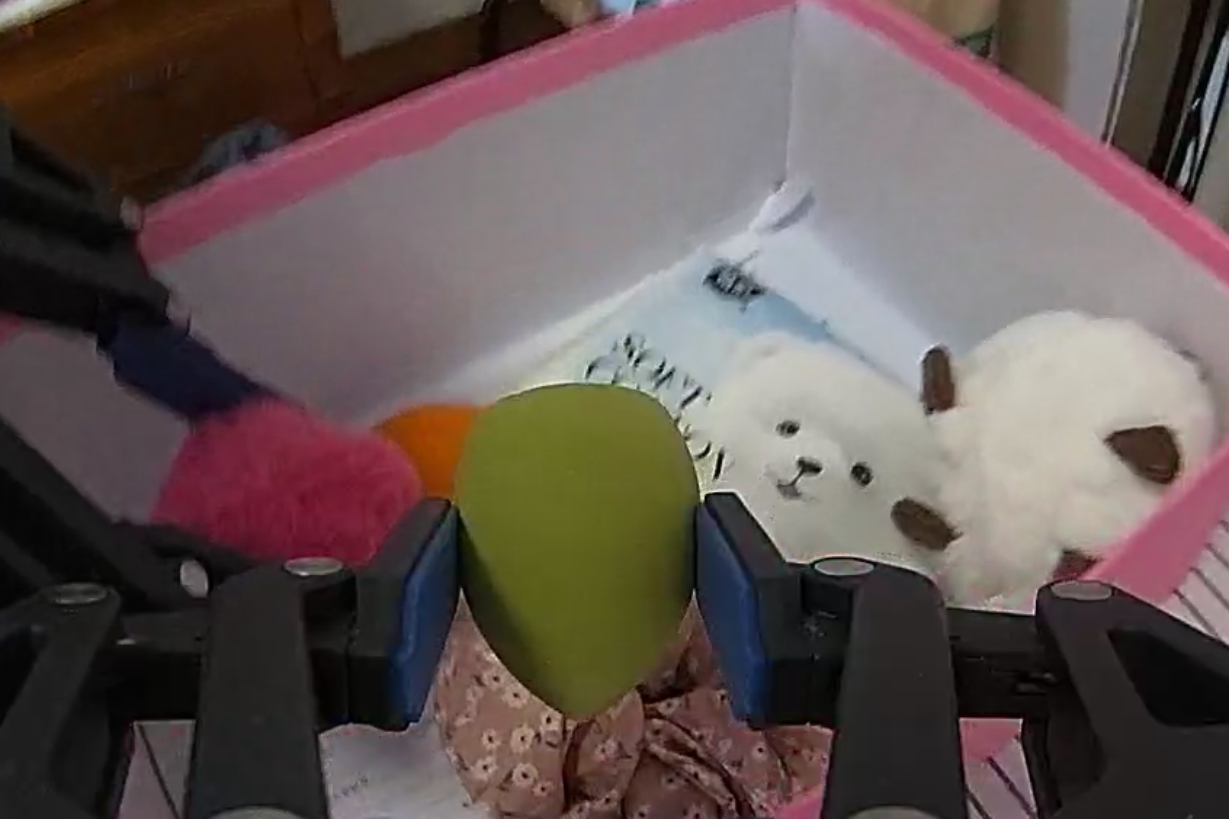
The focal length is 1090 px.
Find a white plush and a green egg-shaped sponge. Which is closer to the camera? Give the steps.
White plush: at (1036, 482), depth ≈ 23.3 cm
Green egg-shaped sponge: at (576, 490), depth ≈ 13.9 cm
Comparison: 13.9 < 23.3
Answer: green egg-shaped sponge
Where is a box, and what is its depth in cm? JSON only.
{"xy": [439, 240], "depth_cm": 32.2}
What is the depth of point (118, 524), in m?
0.18
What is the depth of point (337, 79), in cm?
115.9
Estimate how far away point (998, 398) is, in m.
0.25
